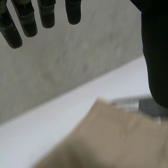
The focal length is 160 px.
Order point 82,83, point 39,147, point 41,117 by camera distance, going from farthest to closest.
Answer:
point 82,83
point 41,117
point 39,147

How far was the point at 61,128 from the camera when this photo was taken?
441 mm

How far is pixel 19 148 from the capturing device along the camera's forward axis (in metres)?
0.420

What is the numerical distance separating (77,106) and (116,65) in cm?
39.7

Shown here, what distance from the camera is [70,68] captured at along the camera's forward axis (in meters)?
0.730

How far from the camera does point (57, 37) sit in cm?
68.7

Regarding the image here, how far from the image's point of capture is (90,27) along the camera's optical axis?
751 mm

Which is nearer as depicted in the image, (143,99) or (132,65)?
(143,99)

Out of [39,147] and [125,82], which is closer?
[39,147]

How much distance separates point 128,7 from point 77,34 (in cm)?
32.5

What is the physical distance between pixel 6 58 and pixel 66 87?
27.5 centimetres

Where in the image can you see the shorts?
[123,143]

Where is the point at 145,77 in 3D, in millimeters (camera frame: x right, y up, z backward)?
(220, 25, -593)

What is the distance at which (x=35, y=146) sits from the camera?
401mm

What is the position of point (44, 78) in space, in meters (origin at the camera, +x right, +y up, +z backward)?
(-0.166, 0.024, -0.683)

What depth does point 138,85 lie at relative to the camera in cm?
53.6

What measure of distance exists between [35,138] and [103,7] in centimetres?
65.1

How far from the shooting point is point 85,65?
76.5 centimetres
